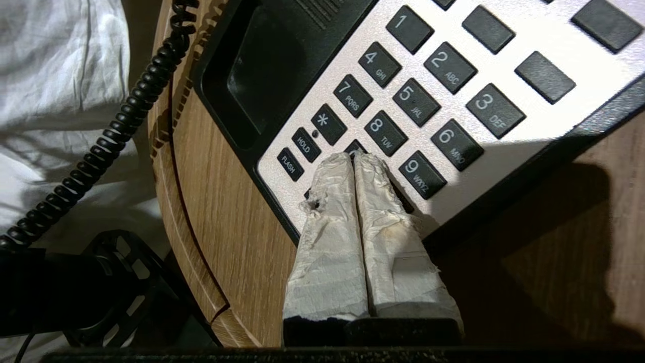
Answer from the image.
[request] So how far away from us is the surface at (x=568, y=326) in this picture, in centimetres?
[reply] 12.8 centimetres
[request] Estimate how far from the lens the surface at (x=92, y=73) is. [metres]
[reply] 0.332 metres
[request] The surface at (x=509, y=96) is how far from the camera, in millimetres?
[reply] 97 millimetres
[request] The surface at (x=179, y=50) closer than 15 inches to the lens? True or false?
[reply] True
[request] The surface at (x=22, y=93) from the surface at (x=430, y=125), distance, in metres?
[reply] 0.400 metres
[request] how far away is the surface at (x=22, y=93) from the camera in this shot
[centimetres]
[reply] 31.8 centimetres
